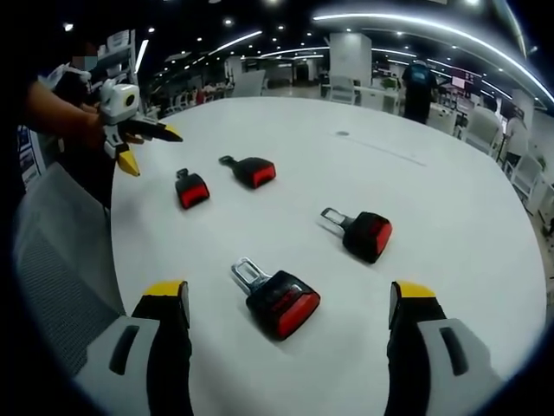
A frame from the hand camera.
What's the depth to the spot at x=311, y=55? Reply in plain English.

It's roughly 143.5 inches from the lens.

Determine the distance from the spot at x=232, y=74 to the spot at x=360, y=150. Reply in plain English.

About 216.7 inches, straight-line.

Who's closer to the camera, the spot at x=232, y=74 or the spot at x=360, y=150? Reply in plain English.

The spot at x=360, y=150 is closer to the camera.

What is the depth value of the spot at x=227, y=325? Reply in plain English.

That's 5.4 inches.

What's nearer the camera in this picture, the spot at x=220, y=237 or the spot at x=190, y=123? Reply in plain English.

The spot at x=220, y=237, I think.

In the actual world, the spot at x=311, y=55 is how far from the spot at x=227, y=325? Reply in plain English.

It's about 216.1 inches.

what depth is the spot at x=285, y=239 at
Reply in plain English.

Its depth is about 8.7 inches.

